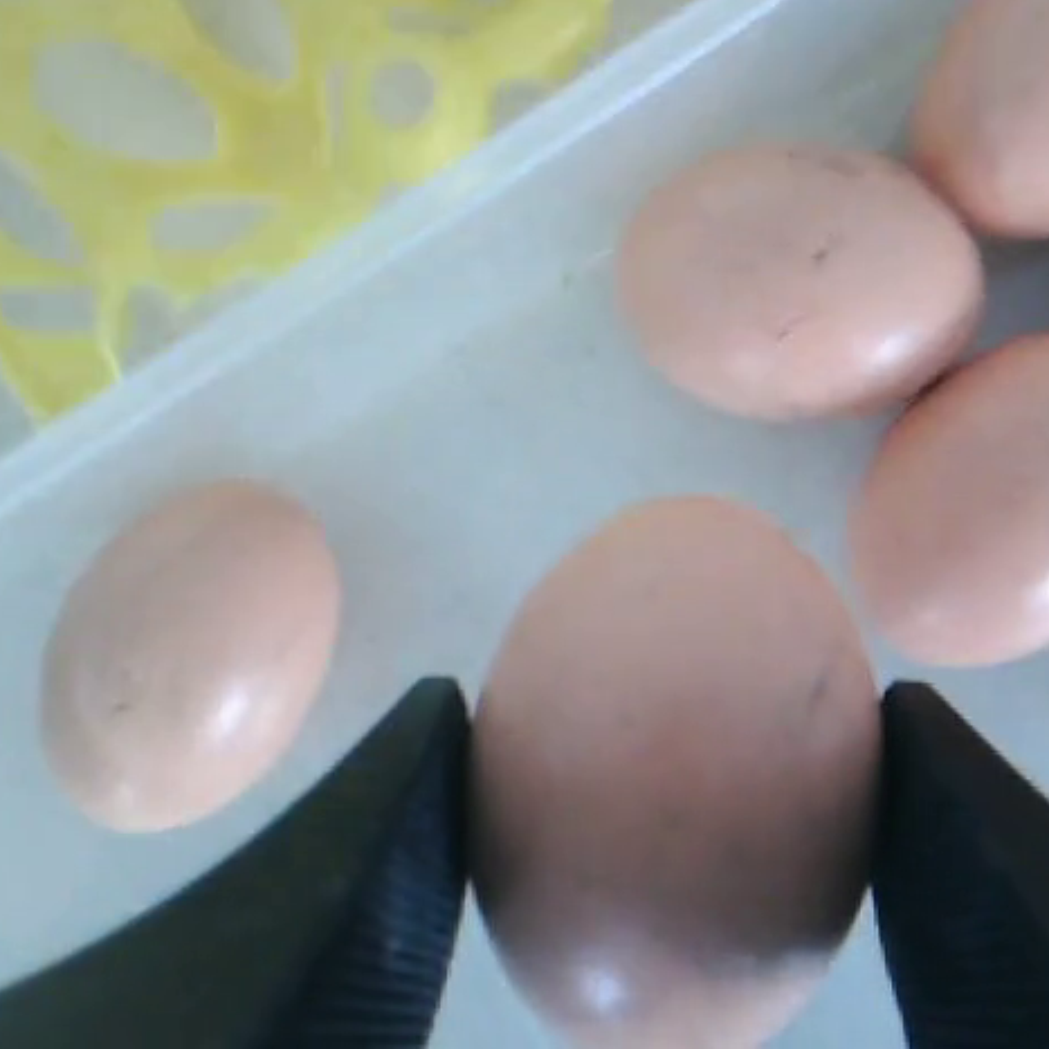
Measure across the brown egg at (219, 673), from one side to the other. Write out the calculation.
True span: about 4.2 cm
Edges: (67, 598), (302, 715)
Span in the image = sqrt((302 - 67)^2 + (715 - 598)^2) = 263 px
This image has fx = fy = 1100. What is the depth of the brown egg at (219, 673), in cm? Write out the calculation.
Distance from the camera = focal length * true span / span in the image = 1100 * 4.2 / 263 = 17.6 cm
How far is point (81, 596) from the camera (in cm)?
17.7
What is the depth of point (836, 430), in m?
0.204
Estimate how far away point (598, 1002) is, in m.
0.099
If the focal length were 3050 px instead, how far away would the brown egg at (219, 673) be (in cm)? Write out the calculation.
Distance from the camera = focal length * true span / span in the image = 3050 * 4.2 / 263 = 48.7 cm
